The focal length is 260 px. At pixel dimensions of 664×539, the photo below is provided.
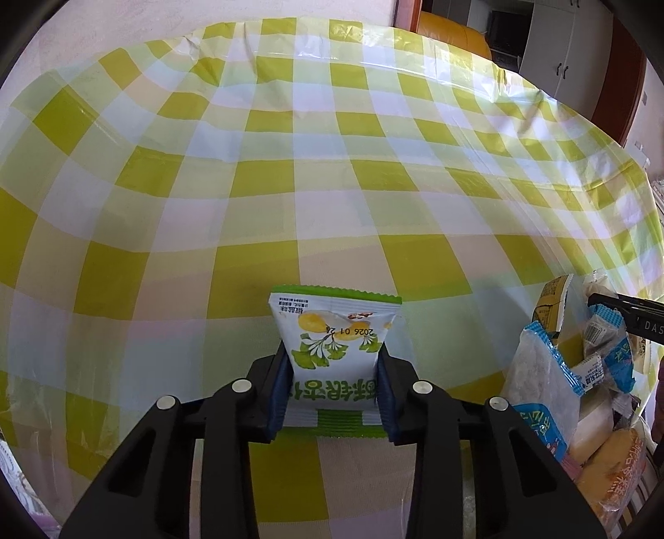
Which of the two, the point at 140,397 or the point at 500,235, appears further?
the point at 500,235

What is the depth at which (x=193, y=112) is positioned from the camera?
0.712 ft

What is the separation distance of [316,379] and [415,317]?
75 millimetres

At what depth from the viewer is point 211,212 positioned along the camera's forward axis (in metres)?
0.181

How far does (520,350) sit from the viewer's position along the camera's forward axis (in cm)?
10.2

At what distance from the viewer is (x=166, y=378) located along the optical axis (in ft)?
0.357

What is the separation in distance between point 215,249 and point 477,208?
233 millimetres

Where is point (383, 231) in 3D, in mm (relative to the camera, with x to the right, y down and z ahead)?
(37, -33, 183)

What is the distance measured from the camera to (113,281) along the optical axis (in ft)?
0.428

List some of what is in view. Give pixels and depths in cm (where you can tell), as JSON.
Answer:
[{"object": "yellow-green checked plastic cloth", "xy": [332, 165], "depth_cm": 23.1}, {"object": "small yellow packet", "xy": [552, 299], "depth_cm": 10.7}, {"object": "green-and-white snack packet", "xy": [334, 331], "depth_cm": 9.2}, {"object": "blue-and-white packet", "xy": [544, 385]}, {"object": "orange chair", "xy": [452, 32]}]

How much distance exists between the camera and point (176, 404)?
0.062m

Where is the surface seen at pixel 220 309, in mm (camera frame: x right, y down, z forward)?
(-65, 19, 137)

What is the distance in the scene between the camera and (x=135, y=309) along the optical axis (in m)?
0.128

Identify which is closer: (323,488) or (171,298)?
(323,488)

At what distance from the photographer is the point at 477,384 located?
0.120m

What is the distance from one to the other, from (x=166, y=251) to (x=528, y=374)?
233 mm

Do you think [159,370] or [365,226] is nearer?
[159,370]

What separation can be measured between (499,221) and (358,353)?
0.209 metres
